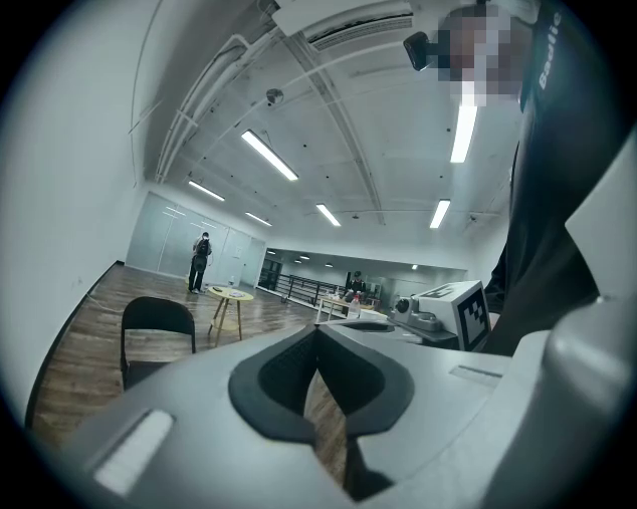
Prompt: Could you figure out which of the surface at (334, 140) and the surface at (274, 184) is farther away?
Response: the surface at (274, 184)

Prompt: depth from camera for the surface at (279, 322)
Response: 3.12 metres

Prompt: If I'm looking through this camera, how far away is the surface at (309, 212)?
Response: 5.64 metres

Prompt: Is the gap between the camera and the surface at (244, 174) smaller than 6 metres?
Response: yep

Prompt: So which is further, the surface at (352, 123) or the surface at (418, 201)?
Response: the surface at (418, 201)

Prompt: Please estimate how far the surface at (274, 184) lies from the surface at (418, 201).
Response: 3.97 metres

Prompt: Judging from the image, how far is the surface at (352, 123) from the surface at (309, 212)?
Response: 3.97 metres

